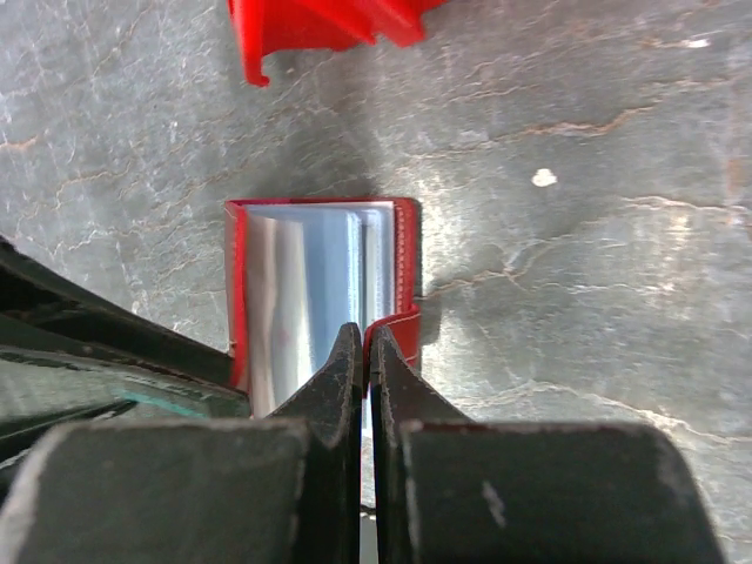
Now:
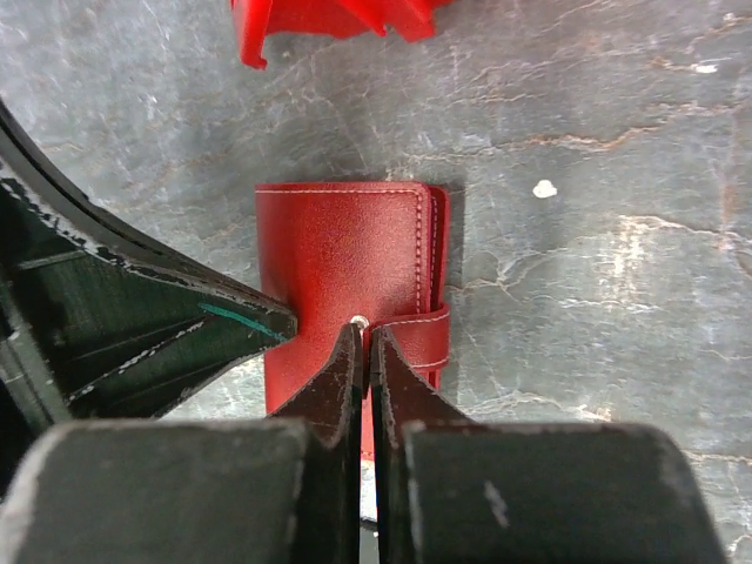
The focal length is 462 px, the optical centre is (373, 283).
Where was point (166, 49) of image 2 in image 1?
[183, 77]
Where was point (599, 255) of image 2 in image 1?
[604, 239]
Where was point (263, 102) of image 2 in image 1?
[272, 117]
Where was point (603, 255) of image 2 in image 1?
[608, 239]
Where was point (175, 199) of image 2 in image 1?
[199, 214]
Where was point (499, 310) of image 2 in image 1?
[509, 301]
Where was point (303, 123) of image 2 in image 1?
[310, 134]
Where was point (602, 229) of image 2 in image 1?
[604, 213]
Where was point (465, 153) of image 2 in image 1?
[464, 149]
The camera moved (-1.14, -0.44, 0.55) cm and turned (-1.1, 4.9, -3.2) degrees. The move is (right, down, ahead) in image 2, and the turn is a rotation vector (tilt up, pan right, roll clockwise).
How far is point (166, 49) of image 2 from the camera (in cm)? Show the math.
Match in image 1: (183, 77)
Lens distortion: small
Corrected for the turn = (183, 77) rotated by (1.1, -4.9, 3.2) degrees = (146, 46)
Disparity in x = 146 - 166 = -20 px
Pixels from centre = 146 - 373 = -227 px
Depth = (focal length * move right - pixels from centre * move ahead) / disparity = (462 * (-1.14) - (-227) * 0.55) / (-20) = (-526.68 - (-124.85)) / (-20) = -401.83 / (-20) = 20.1 cm
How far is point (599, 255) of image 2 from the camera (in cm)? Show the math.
Match in image 1: (604, 239)
Lens distortion: small
Corrected for the turn = (604, 239) rotated by (1.1, -4.9, 3.2) degrees = (559, 243)
Disparity in x = 559 - 599 = -40 px
Pixels from centre = 559 - 373 = 186 px
Depth = (focal length * move right - pixels from centre * move ahead) / disparity = (462 * (-1.14) - 186 * 0.55) / (-40) = (-526.68 - 102.3) / (-40) = -628.98 / (-40) = 15.7 cm
